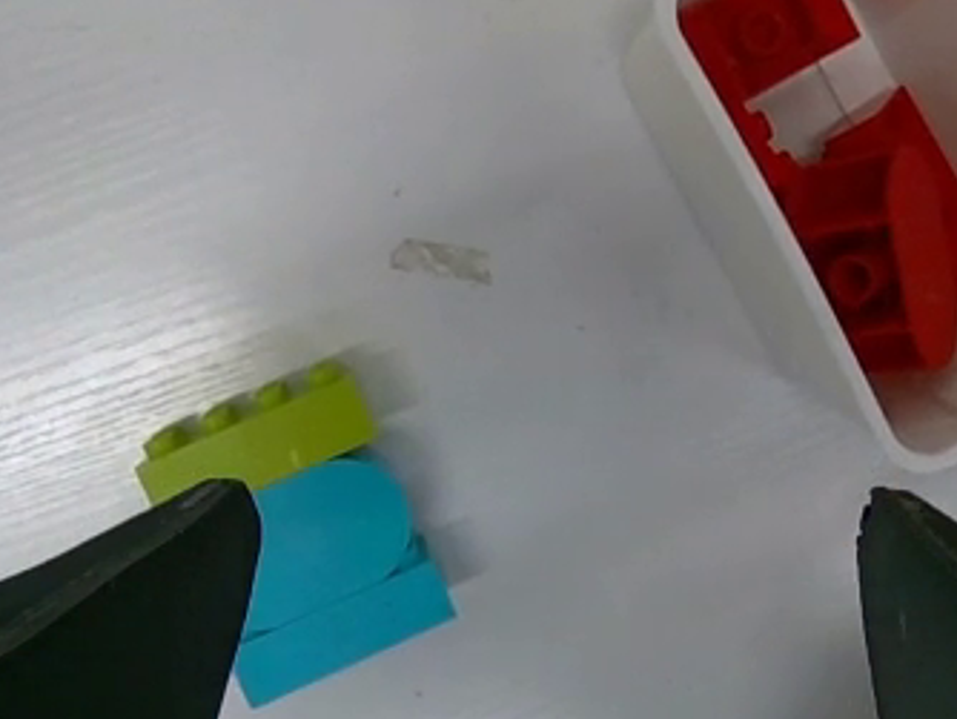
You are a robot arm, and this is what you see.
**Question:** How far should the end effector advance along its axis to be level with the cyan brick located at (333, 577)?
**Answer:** Approx. 7.7 cm.

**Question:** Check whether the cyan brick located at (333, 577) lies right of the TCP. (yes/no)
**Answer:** No.

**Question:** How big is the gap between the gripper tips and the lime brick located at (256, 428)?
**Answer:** Approx. 18.2 cm.

